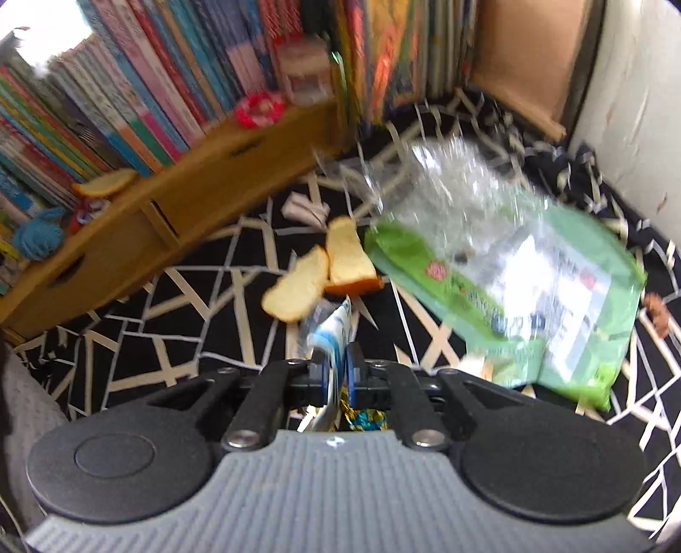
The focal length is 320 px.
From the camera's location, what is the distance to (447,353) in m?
0.220

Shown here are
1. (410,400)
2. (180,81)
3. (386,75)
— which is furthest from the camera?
(386,75)

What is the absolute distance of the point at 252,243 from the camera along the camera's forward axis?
294 millimetres

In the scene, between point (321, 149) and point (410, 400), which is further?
point (321, 149)

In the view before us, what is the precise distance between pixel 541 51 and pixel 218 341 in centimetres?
45.0

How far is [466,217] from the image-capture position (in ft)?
0.799

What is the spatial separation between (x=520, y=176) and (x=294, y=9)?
12.16 inches

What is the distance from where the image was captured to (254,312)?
10.08 inches

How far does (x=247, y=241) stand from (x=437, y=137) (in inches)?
9.77

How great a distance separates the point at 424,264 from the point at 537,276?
4.16 inches

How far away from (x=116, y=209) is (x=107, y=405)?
0.596 feet

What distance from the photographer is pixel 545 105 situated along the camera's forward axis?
27.8cm

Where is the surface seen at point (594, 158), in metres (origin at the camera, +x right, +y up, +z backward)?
(0.298, 0.135, -0.260)

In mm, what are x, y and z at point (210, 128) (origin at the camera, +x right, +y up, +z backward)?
(-130, 149, -280)

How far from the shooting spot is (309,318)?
247 mm

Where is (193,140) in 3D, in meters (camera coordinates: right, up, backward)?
(-0.142, 0.132, -0.269)

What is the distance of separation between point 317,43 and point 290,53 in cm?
3.0

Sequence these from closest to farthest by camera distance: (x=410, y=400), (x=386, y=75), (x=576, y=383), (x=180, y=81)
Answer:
(x=410, y=400) < (x=576, y=383) < (x=180, y=81) < (x=386, y=75)

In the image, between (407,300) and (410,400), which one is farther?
(407,300)

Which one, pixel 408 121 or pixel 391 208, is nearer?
pixel 391 208

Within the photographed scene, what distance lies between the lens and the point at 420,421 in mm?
64

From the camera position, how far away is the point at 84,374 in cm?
23.0

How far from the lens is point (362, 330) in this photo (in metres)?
0.239
